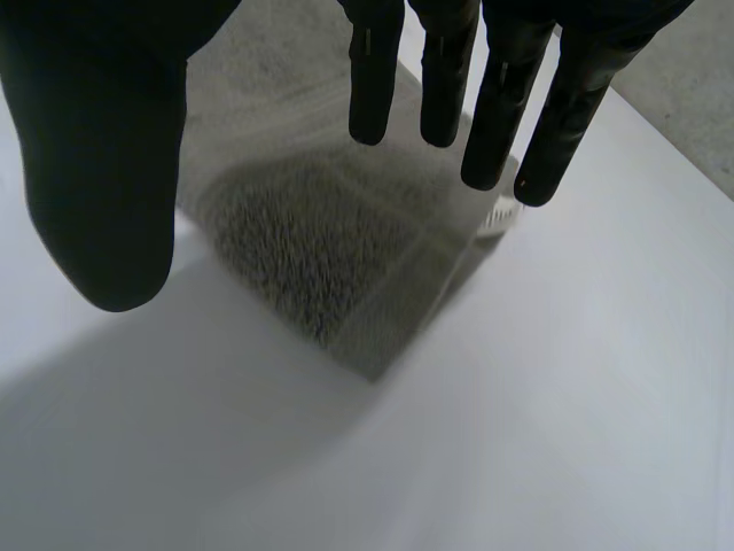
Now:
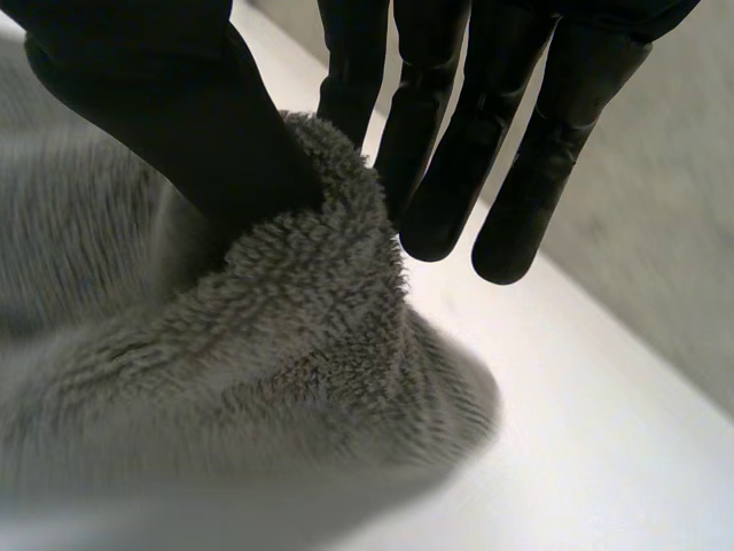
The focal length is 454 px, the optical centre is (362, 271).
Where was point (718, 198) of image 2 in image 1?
out of view
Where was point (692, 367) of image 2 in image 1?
[675, 124]
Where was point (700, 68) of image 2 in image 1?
out of view
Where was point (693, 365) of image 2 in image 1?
[676, 122]
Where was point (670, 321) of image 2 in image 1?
[660, 76]
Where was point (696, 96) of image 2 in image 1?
out of view
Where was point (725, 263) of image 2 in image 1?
out of view
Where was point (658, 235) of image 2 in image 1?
out of view
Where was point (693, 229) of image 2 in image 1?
out of view
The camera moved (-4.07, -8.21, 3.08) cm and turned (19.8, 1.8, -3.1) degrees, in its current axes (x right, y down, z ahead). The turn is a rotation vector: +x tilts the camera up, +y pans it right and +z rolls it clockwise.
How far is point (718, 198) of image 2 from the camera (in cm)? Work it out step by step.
Same point in image 1: out of view, so can't triangulate
Depth by eye ≈ 52.8 cm
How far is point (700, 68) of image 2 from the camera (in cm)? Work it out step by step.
Same point in image 1: out of view, so can't triangulate
Depth by eye ≈ 52.0 cm
